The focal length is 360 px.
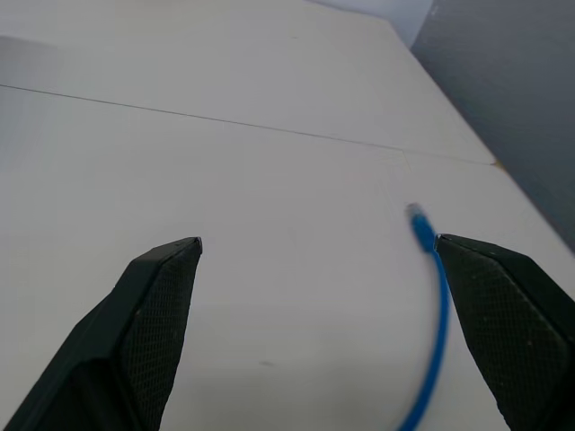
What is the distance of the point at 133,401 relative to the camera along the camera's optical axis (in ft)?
0.202

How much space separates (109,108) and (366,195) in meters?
0.219

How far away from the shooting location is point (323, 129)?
331mm

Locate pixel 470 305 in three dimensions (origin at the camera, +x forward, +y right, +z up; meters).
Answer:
(0.084, 0.045, -0.021)

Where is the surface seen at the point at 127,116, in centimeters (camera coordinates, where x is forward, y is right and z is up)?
(28.5, -12.6, 8.1)

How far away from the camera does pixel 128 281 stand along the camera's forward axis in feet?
0.228

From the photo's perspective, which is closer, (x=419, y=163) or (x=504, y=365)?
(x=504, y=365)

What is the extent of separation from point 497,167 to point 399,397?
28.6 cm

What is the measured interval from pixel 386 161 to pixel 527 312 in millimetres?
264

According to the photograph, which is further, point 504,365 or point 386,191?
point 386,191

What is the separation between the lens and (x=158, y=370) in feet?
0.232

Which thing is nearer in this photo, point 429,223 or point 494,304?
point 494,304

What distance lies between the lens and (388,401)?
16.4 cm

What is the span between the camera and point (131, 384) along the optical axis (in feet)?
0.199

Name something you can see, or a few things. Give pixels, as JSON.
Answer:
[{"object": "blue cable", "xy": [443, 310]}]

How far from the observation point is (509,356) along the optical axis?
2.75 inches

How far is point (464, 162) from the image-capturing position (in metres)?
0.347
